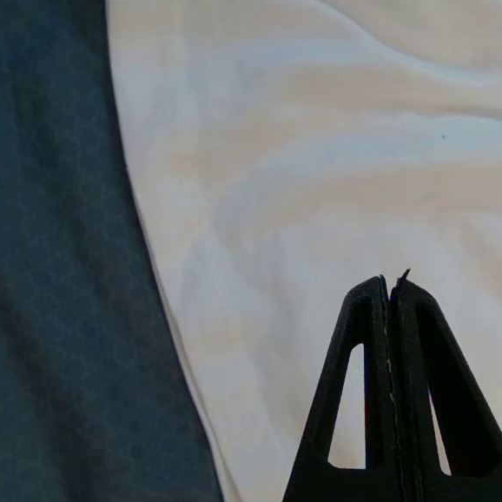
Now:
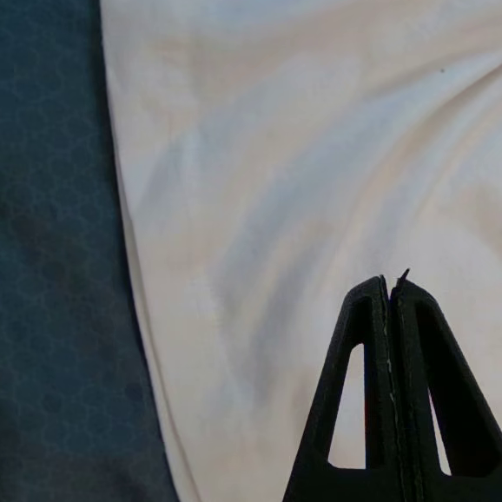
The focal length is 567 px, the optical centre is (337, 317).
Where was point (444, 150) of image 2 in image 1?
[477, 226]
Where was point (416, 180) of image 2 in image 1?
[451, 253]
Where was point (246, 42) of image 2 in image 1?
[307, 144]
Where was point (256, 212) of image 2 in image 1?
[309, 287]
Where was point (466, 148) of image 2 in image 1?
[498, 223]
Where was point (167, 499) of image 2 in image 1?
out of view
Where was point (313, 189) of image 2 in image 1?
[359, 266]
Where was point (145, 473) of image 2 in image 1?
out of view
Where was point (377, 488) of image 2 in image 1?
on the gripper
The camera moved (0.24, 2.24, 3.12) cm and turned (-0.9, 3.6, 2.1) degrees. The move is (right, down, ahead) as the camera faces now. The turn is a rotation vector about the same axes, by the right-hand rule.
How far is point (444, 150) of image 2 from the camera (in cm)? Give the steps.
Match in image 1: (477, 226)
Lens distortion: small
Corrected for the turn = (477, 226) rotated by (0.9, -3.6, -2.1) degrees = (437, 214)
Disparity in y = 214 - 150 = 64 px
Pixels from centre = 214 - 317 = -103 px
Depth = (focal length * move down - pixels from centre * move ahead) / disparity = (567 * 2.24 - (-103) * 3.12) / 64 = (1270.08 - (-321.36)) / 64 = 1591.44 / 64 = 24.9 cm
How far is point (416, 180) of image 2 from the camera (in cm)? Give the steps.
Match in image 1: (451, 253)
Lens distortion: small
Corrected for the turn = (451, 253) rotated by (0.9, -3.6, -2.1) degrees = (412, 241)
Disparity in y = 241 - 180 = 61 px
Pixels from centre = 241 - 317 = -76 px
Depth = (focal length * move down - pixels from centre * move ahead) / disparity = (567 * 2.24 - (-76) * 3.12) / 61 = (1270.08 - (-237.12)) / 61 = 1507.2 / 61 = 24.7 cm
